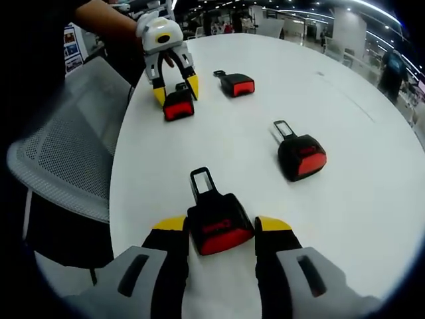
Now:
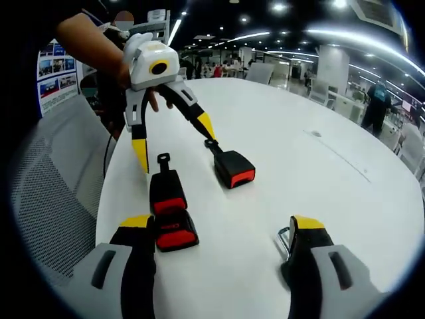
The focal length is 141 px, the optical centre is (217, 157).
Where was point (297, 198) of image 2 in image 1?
[294, 108]
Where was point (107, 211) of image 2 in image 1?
[128, 129]
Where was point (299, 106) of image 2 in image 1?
[307, 55]
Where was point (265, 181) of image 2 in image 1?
[265, 94]
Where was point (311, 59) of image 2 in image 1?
[326, 20]
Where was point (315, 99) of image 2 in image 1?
[329, 56]
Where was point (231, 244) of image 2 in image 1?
[232, 131]
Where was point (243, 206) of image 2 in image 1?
[244, 108]
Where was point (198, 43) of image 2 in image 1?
[204, 5]
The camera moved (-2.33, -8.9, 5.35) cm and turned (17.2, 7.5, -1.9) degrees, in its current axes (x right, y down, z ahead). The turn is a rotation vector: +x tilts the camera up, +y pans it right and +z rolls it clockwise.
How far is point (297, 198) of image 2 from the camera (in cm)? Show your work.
In image 1: (294, 108)
Lens distortion: too large to triangulate
Depth by eye ~ 21.7 cm
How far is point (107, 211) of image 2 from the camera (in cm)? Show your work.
In image 1: (128, 129)
Lens distortion: too large to triangulate
Depth by eye ~ 18.1 cm
